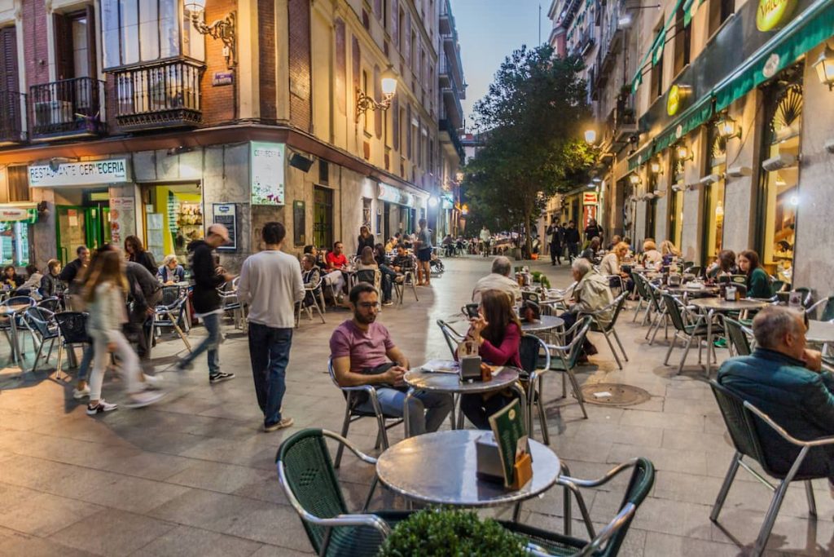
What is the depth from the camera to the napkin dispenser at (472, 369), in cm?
347.9
